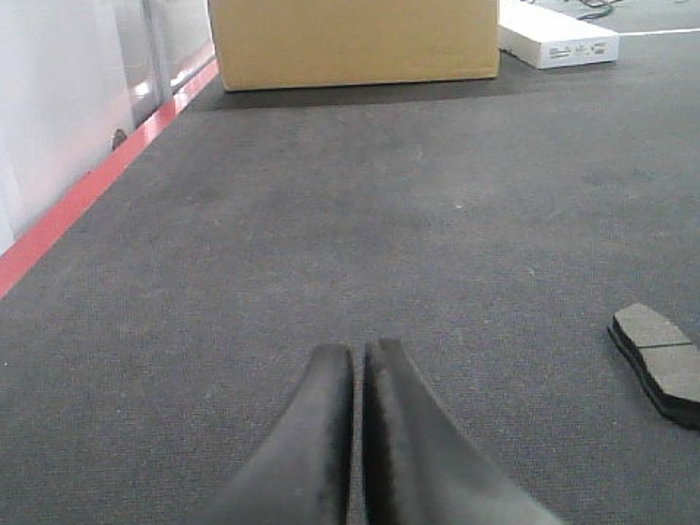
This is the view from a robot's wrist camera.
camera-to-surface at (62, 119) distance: 83 cm.
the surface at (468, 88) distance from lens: 111 cm.
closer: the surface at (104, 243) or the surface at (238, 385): The surface at (238, 385).
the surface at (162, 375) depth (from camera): 46 cm.
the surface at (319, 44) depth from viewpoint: 114 cm.
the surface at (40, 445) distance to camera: 41 cm.
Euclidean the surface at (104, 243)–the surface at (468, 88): 66 cm.
